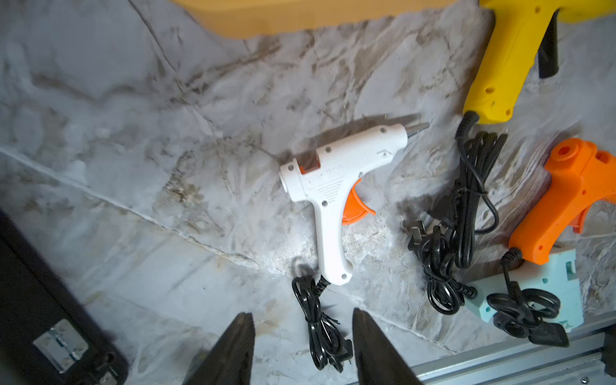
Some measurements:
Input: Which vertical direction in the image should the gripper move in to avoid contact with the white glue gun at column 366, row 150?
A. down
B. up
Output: A
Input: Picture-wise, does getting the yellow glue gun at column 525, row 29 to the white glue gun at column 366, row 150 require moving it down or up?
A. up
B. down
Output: B
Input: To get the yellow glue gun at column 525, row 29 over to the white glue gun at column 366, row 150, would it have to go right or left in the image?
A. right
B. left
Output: B
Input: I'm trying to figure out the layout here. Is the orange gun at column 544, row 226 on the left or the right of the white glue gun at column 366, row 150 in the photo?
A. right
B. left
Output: A
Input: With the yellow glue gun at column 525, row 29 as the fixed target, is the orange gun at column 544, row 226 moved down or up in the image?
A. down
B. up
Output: B
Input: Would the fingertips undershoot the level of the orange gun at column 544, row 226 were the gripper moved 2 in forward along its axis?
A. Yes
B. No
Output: A
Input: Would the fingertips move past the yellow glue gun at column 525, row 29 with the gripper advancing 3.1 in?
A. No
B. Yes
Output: A
